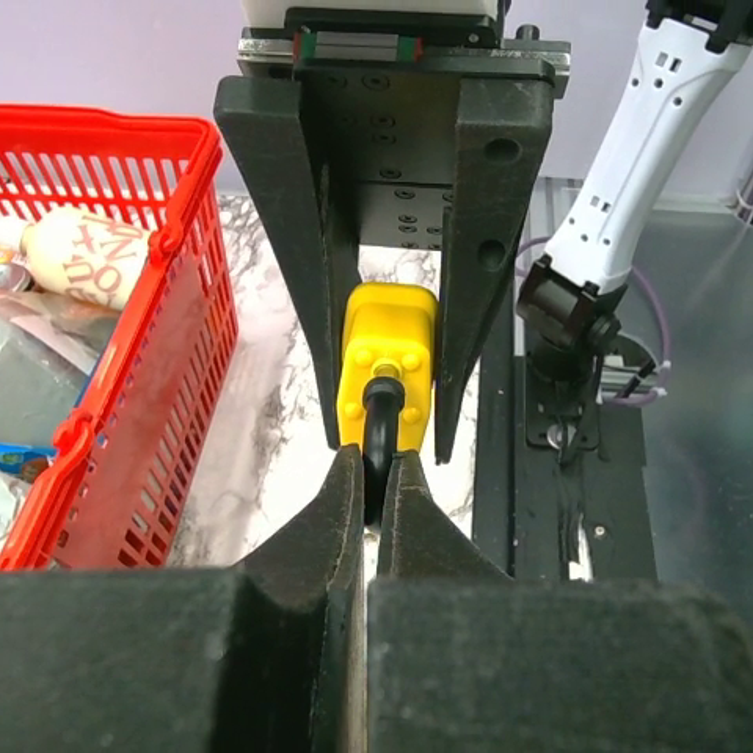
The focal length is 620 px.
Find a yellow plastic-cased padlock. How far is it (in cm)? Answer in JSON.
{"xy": [389, 317], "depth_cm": 17.4}
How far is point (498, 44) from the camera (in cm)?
14.6
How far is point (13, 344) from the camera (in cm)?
44.5
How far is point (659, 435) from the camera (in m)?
0.60
